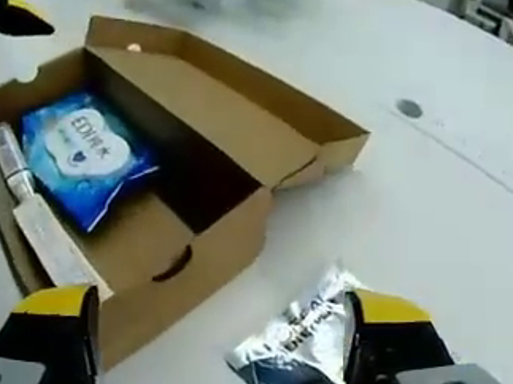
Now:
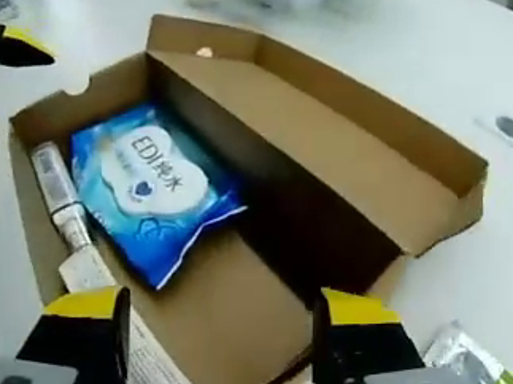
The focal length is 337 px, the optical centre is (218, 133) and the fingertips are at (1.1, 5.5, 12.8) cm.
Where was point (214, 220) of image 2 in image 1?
[132, 177]
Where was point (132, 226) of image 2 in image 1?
[70, 185]
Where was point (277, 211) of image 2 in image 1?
[181, 169]
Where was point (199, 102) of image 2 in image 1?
[126, 88]
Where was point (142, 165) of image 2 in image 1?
[79, 139]
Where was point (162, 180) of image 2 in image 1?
[94, 149]
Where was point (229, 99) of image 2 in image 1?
[147, 83]
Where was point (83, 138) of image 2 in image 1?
[32, 120]
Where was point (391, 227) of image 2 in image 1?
[255, 168]
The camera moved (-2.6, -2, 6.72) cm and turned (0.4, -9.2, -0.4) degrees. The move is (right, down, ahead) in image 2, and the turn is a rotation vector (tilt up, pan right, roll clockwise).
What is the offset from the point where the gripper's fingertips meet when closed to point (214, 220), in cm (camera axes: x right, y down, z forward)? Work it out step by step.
Same point in image 1: (132, 177)
Lens distortion: small
Without the rotation = (132, 177) rotated by (-0.4, 9.2, 0.4) degrees = (187, 178)
Parallax in y = 178 − 220 = -42 px
Pixels from centre = 178 − 133 = 45 px
Depth = (focal length × move down − pixels from centre × move ahead) / parallax = (337 × (-2) − 45 × 6.72) / (-42) = (-674 − 302.4) / (-42) = -976.4 / (-42) = 23.2 cm
Right of the camera = (x − centre x) × depth / focal length = (214 − 218) × 23.2 / 337 = -0.3 cm
Down from the camera = (y − centre y) × depth / focal length = (220 − 133) × 23.2 / 337 = 6.0 cm
Offset = (right, down, depth) − fingertips = (-0.3, 6.0, 23.2) − (1.1, 5.5, 12.8) = (-1.4, 0.5, 10.4) cm
If I closed now, would that point be between the fingertips? no
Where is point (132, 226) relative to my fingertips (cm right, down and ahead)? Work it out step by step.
Same point in image 1: (70, 185)
Lens distortion: noticeable, but triangulation still works here
Without the rotation = (70, 185) rotated by (-0.4, 9.2, 0.4) degrees = (130, 184)
Parallax in y = 184 − 226 = -42 px
Pixels from centre = 184 − 133 = 51 px
Depth = (focal length × move down − pixels from centre × move ahead) / parallax = (337 × (-2) − 51 × 6.72) / (-42) = (-674 − 342.72) / (-42) = -1016.72 / (-42) = 24.2 cm
Right of the camera ≈ -6.5 cm
Down from the camera ≈ 7.0 cm
Offset = (right, down, depth) − fingertips = (-6.5, 7.0, 24.2) − (1.1, 5.5, 12.8) = (-7.6, 1.5, 11.4) cm
If I closed now, would that point be between the fingertips? no
